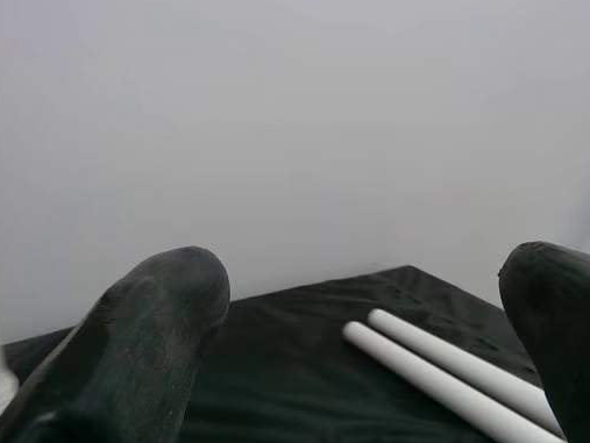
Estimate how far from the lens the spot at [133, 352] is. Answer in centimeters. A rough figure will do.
That's 6 cm.
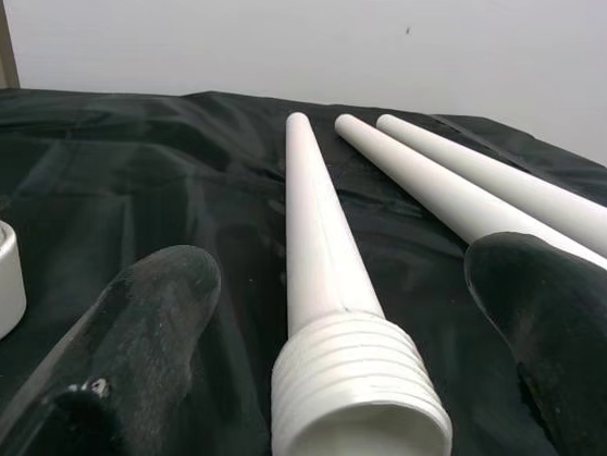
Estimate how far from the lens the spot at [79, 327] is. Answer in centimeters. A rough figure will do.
That's 6 cm.
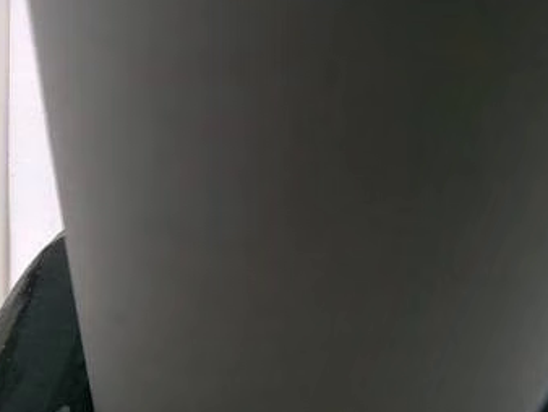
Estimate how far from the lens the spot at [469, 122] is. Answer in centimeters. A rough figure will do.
That's 5 cm.
